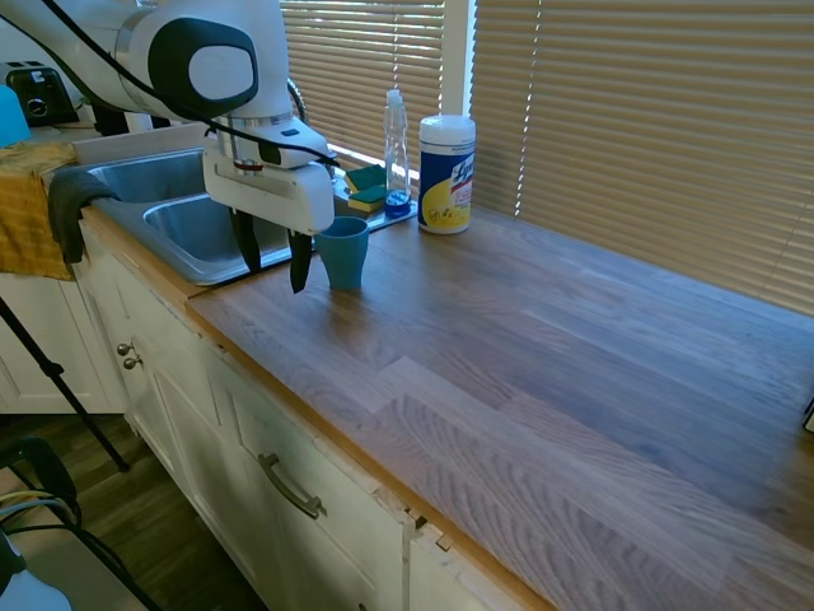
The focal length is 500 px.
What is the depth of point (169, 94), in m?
0.436
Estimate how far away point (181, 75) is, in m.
0.430
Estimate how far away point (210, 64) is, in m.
0.443
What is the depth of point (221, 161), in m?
0.611
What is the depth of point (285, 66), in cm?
53.1
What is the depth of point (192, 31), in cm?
42.7
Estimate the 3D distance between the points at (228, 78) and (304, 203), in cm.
14.0
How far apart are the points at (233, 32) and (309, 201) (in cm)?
17.0
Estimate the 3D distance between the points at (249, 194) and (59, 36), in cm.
22.5
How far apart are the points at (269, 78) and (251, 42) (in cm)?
4.8
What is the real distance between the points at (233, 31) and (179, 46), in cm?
5.8
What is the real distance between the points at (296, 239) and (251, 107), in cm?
15.3
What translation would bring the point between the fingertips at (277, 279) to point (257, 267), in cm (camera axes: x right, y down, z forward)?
-3.3, -1.7, 1.7
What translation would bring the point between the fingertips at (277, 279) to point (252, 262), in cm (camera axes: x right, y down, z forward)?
-3.7, -2.3, 0.7
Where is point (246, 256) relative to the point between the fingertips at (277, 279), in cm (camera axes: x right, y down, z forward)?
-4.3, -3.1, 0.1
